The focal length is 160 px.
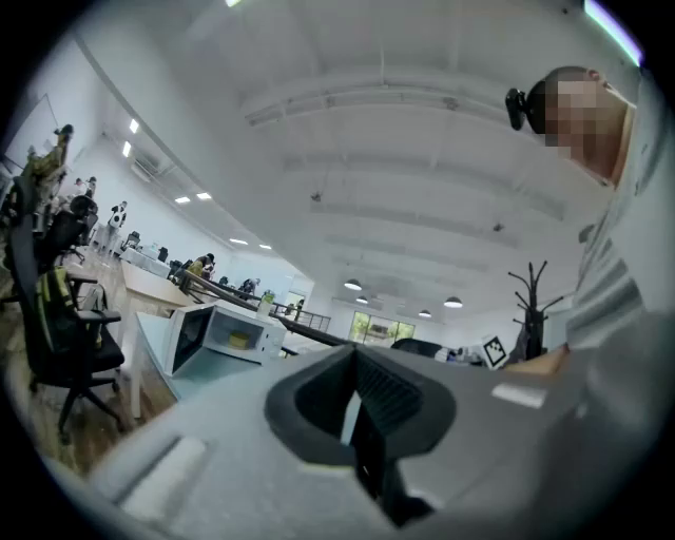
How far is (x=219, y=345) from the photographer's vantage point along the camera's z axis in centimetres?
68.6

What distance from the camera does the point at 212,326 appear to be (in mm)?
708

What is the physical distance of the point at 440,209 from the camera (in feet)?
10.070

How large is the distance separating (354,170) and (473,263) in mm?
4291

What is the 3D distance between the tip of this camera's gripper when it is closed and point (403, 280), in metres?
6.490

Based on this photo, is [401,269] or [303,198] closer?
[303,198]

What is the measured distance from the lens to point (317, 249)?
17.922 feet

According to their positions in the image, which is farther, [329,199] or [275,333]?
[329,199]

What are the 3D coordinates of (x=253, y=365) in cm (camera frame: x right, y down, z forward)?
(-51.4, 55.2, 72.3)

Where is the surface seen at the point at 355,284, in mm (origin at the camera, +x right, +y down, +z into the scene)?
(290, 551, 4778)

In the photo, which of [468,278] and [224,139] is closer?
[224,139]

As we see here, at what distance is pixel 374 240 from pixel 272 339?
14.194ft

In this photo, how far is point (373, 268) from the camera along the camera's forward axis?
19.774 feet

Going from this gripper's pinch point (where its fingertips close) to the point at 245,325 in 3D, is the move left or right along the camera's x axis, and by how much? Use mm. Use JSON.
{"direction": "left", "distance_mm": 659}

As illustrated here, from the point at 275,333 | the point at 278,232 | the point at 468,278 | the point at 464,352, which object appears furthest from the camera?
the point at 468,278

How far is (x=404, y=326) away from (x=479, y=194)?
226.16 inches

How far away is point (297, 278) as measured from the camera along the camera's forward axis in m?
5.942

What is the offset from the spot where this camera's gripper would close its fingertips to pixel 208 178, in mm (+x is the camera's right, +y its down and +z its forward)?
(-2009, -1322, 1587)

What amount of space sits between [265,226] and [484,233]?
201.46 inches

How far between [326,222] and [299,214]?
853 mm

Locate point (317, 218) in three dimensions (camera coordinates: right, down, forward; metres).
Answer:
(-0.830, -1.386, 4.495)

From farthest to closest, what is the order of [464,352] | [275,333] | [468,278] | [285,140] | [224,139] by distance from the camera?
[468,278] → [285,140] → [224,139] → [275,333] → [464,352]

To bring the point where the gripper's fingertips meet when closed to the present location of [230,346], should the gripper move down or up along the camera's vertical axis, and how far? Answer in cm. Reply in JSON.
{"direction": "down", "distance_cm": 40.8}

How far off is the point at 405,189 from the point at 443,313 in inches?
230.49

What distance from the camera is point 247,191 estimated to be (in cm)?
241.2

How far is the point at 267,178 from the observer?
2.720 meters

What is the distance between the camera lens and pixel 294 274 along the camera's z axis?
5.897m
